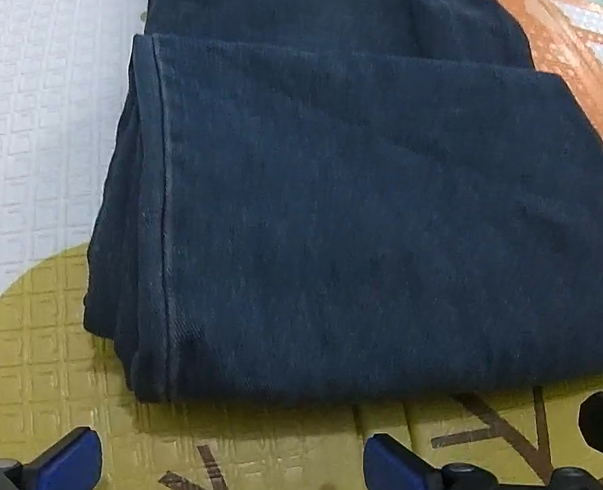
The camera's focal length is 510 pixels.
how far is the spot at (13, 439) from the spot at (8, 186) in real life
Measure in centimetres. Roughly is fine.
approximately 13 cm
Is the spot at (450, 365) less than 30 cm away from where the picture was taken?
yes
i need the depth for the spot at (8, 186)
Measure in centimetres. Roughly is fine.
approximately 23 cm
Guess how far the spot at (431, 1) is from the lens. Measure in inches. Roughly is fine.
approximately 13 in
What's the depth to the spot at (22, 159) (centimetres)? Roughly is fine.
approximately 24 cm
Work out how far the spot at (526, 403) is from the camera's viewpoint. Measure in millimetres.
approximately 215 mm
